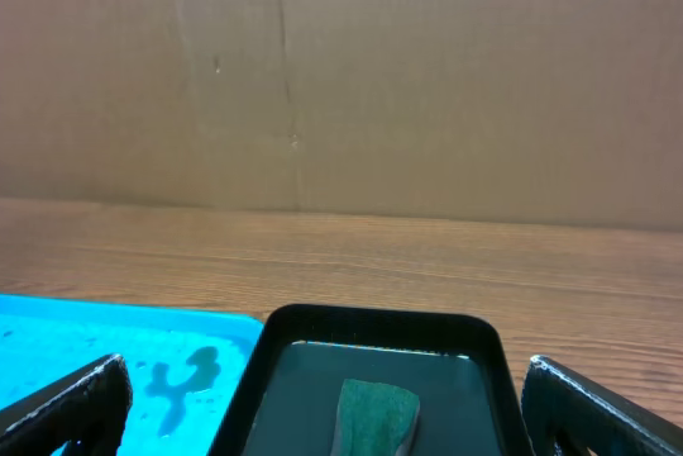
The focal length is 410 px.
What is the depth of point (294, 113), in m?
0.578
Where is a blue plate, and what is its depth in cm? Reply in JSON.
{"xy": [5, 342], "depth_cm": 39.1}
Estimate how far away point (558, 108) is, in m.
0.502
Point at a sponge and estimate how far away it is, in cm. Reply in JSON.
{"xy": [380, 407], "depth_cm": 29.7}
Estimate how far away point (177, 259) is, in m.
0.533
